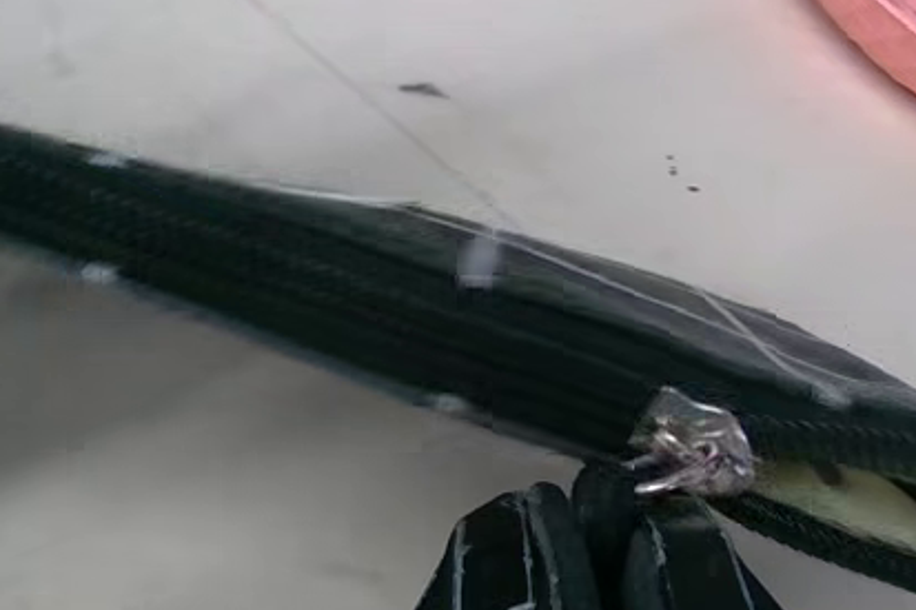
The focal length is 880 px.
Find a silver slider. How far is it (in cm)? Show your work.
Position in the image: (690, 446)
Edge pixels: (629, 440), (749, 444)
Size in the image = sqrt((749 - 629)**2 + (444 - 440)**2) = 120 px
Physical size ~ 1.1 cm
Depth = focal length * physical size / size in the image = 880 * 1.1 / 120 = 8.1 cm
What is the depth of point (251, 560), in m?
0.157
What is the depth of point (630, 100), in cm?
25.0
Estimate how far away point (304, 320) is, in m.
0.086
